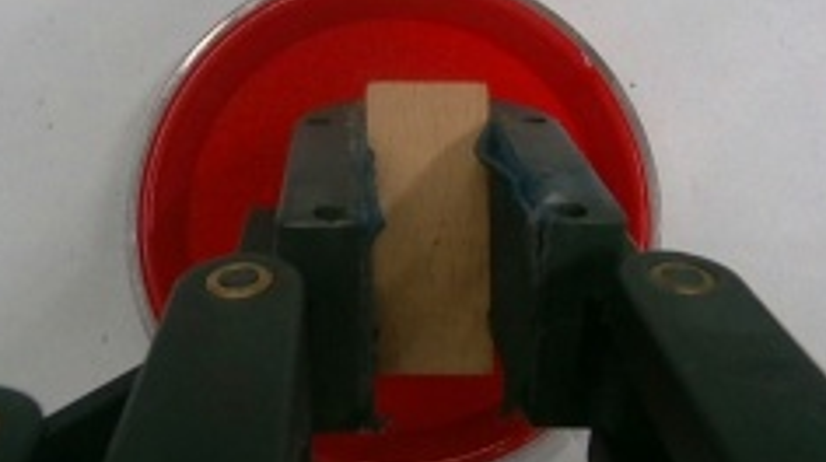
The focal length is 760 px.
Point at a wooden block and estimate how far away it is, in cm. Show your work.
Location: (425, 117)
Edge pixels: (426, 84), (430, 371)
Size in the image = sqrt((430 - 426)^2 + (371 - 84)^2) = 287 px
Real size ≈ 3.8 cm
Depth = focal length * real size / size in the image = 760 * 3.8 / 287 = 10.1 cm
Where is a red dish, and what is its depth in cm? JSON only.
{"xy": [369, 22], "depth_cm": 11.8}
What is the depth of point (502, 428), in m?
0.112
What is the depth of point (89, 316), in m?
0.127
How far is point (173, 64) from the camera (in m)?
0.129
